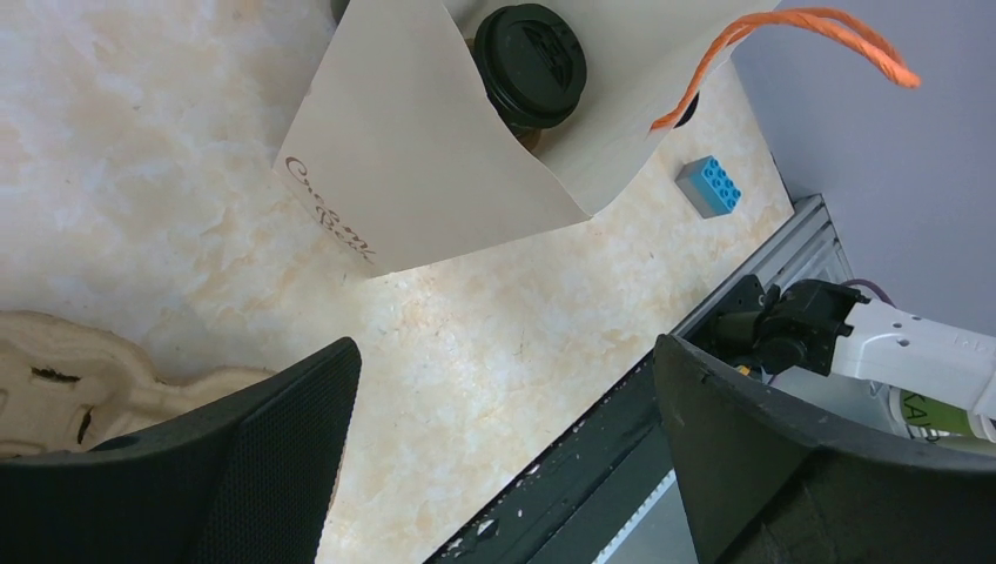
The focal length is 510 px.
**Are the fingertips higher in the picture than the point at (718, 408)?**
yes

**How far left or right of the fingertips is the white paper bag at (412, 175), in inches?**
left: 1.7 inches

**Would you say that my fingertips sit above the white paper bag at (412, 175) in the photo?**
no

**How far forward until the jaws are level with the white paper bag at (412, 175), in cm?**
10.9 centimetres

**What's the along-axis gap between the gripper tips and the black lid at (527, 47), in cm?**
27.3 centimetres

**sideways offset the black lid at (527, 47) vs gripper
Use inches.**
right: 0.6 inches

